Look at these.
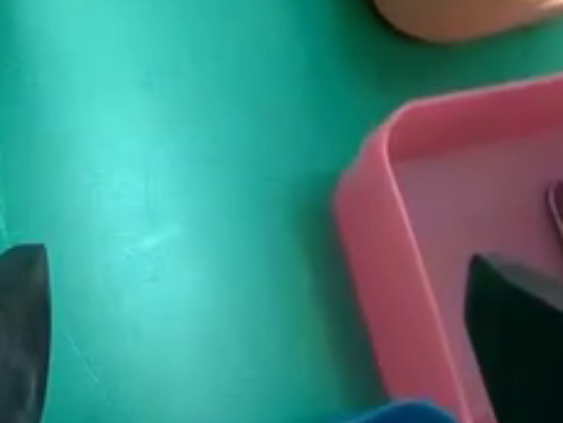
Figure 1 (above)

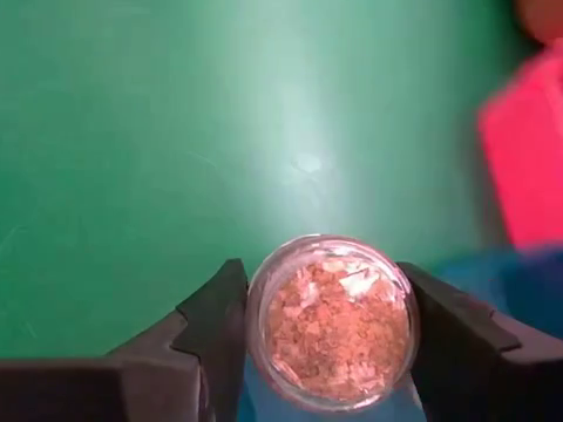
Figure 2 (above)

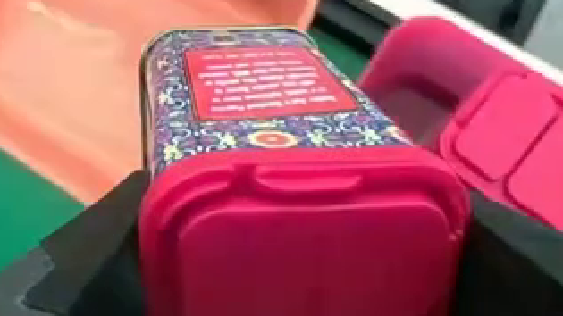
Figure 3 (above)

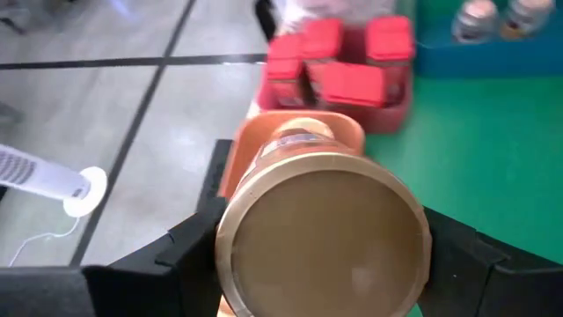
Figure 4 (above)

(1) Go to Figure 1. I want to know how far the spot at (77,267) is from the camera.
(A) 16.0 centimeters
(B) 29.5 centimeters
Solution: B
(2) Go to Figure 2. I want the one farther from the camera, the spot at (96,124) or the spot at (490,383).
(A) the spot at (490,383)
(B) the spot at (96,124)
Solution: B
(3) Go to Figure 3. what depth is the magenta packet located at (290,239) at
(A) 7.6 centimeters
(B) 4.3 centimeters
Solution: A
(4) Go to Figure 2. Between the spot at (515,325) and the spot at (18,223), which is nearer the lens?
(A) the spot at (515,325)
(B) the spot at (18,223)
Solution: A
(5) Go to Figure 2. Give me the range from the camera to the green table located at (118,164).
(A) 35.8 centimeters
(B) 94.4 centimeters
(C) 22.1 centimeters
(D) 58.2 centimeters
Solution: C
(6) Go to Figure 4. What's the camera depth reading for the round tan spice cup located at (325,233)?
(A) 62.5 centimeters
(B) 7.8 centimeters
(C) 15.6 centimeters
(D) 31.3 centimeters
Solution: B
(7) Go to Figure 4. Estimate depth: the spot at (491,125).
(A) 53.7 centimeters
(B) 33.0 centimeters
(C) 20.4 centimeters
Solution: B
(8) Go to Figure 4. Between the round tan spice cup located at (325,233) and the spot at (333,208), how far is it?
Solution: 0.8 centimeters
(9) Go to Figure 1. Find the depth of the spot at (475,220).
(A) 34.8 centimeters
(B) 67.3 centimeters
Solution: A
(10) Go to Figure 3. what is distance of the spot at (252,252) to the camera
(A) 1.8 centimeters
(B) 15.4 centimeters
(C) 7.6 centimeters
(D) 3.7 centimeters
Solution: C
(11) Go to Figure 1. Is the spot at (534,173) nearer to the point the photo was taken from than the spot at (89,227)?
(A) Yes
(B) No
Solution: B
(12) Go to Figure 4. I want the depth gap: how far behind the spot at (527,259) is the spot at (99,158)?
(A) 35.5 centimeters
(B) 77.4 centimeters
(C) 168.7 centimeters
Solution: C
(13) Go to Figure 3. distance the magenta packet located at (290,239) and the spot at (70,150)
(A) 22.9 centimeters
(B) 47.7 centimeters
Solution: A
